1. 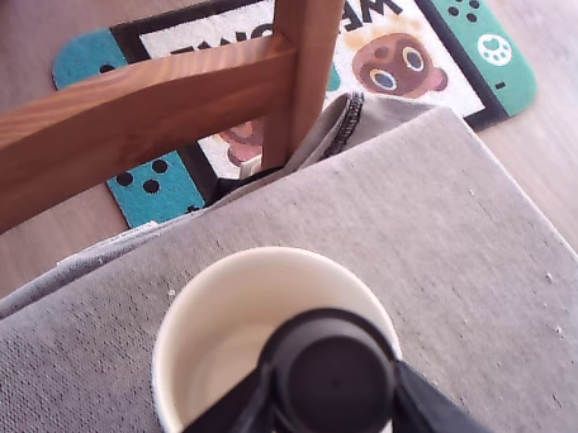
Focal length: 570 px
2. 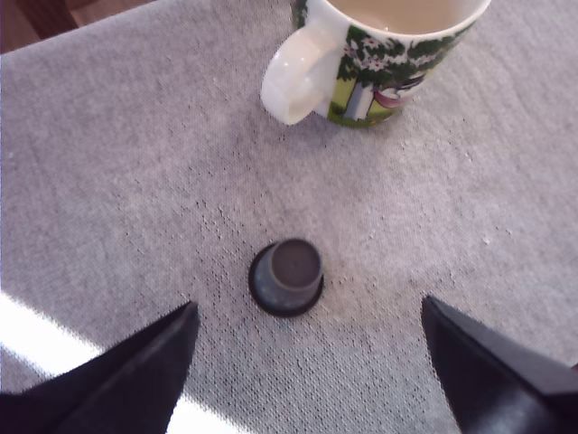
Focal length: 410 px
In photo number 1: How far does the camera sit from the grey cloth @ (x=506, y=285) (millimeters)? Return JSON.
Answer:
{"answer_mm": 304}
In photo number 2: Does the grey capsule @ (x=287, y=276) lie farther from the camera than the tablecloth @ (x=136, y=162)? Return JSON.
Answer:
{"answer": false}
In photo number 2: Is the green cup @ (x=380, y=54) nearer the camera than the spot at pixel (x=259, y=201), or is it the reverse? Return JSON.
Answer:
{"answer": "green cup @ (x=380, y=54)"}
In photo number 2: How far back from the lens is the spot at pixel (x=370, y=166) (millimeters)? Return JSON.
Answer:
{"answer_mm": 224}
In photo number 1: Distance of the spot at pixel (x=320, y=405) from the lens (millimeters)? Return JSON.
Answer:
{"answer_mm": 110}
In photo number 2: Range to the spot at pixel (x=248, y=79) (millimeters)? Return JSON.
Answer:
{"answer_mm": 230}
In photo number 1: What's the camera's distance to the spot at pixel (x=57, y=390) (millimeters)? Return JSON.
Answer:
{"answer_mm": 241}
